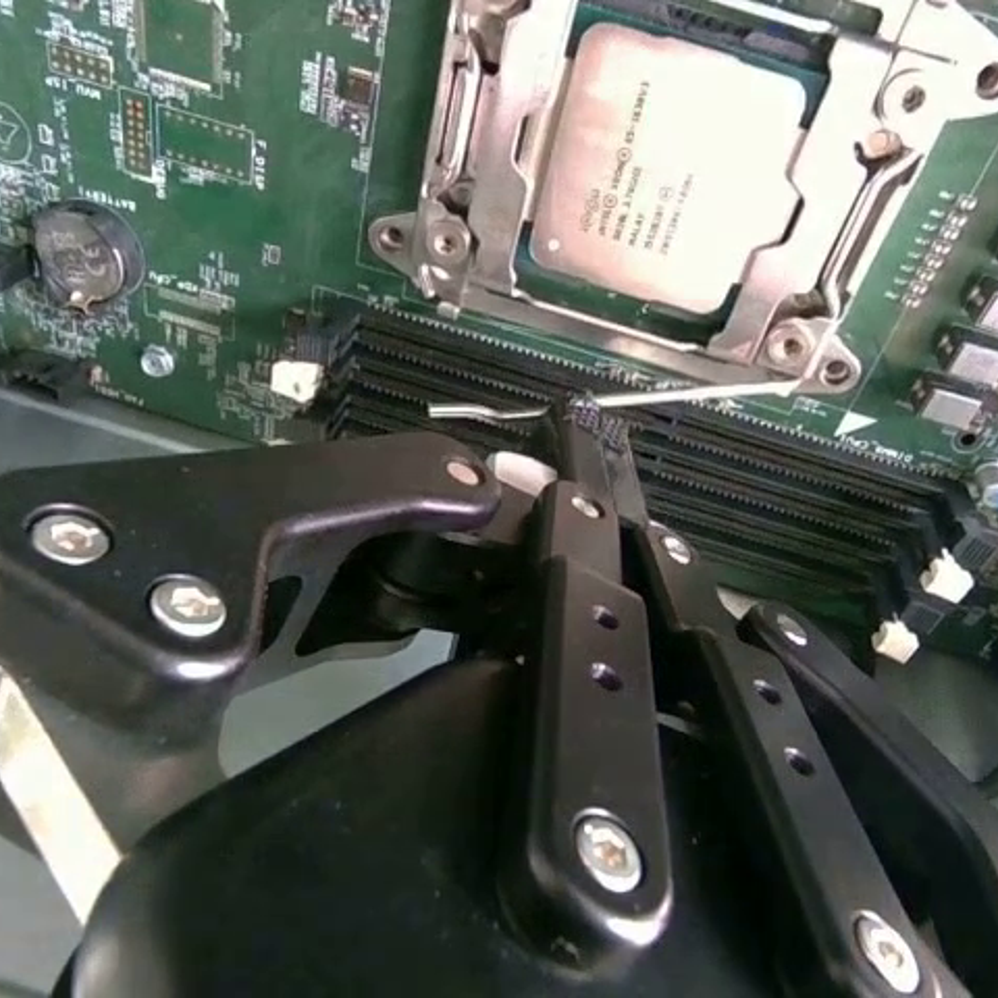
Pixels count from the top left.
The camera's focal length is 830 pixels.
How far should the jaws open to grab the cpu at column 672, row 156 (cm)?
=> 4.4 centimeters
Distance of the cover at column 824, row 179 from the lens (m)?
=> 0.140 meters
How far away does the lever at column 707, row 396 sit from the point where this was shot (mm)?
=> 175 millimeters
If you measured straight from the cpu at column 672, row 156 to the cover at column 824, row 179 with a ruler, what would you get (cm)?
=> 2.6 centimeters
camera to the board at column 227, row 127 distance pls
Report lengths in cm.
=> 16.0 centimeters
